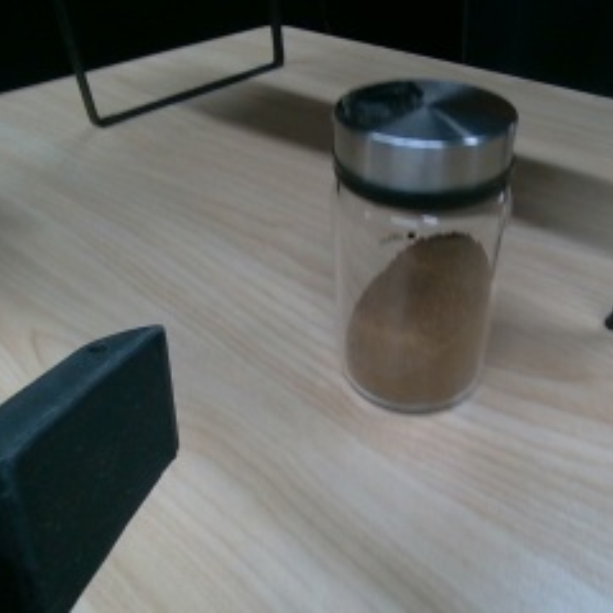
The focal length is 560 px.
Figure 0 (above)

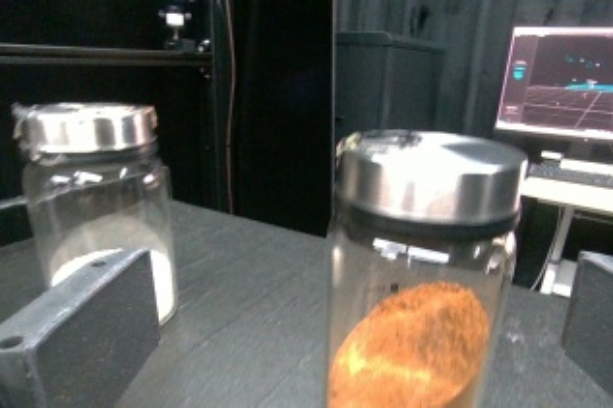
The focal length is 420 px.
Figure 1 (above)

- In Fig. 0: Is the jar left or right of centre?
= right
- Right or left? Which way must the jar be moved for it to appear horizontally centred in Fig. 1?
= right
